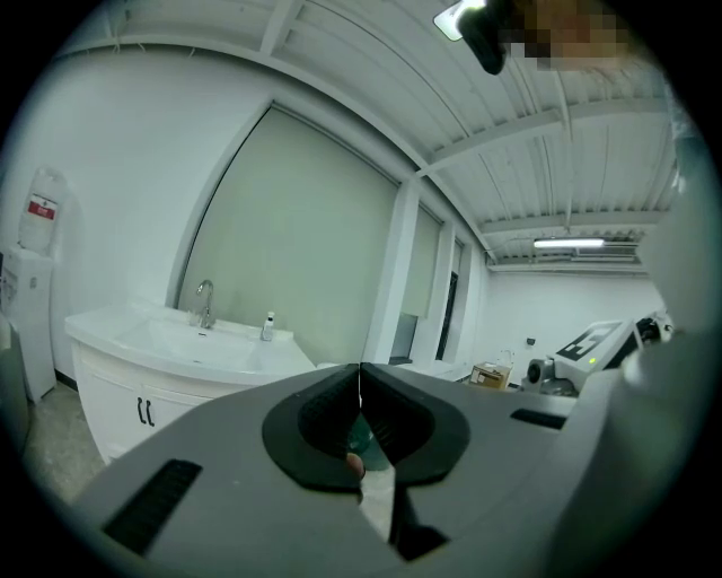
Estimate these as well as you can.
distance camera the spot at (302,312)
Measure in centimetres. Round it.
about 121cm
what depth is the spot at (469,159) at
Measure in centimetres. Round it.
about 142cm
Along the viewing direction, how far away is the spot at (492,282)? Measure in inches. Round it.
about 131in
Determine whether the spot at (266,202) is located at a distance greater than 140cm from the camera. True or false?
false
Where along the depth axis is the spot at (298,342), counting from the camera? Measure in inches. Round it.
about 47in
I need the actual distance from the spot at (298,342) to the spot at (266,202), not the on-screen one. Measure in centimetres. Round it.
about 103cm
